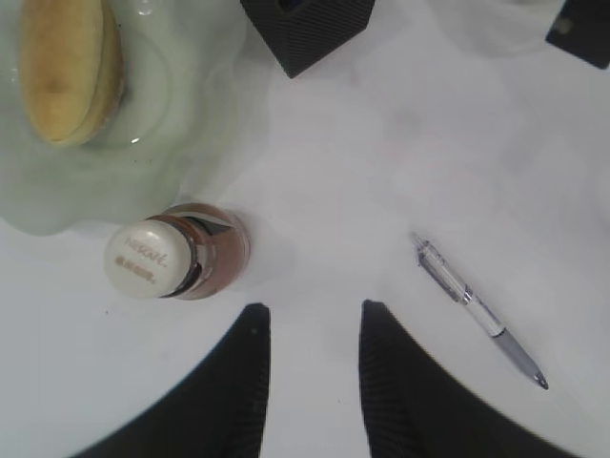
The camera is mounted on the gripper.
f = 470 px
Depth check: which is nearer the camera, the surface at column 27, row 101 or the surface at column 212, row 406?
Answer: the surface at column 212, row 406
Please compute the straight-line distance between the surface at column 504, row 218 and the surface at column 99, row 364.
Answer: about 319 mm
What depth does the camera see the surface at column 313, row 258 at?
Answer: about 352 mm
Compute the depth of the surface at column 434, row 227 in camera coordinates.
Answer: about 354 mm
